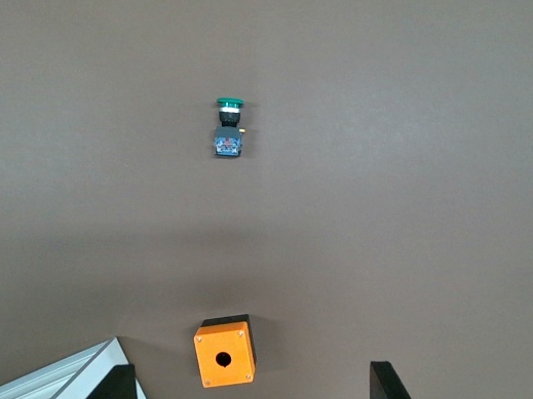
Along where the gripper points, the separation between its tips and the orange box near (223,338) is 37.2 centimeters.
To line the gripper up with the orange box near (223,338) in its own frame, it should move 6.4 centimeters to the left and 14.2 centimeters down.
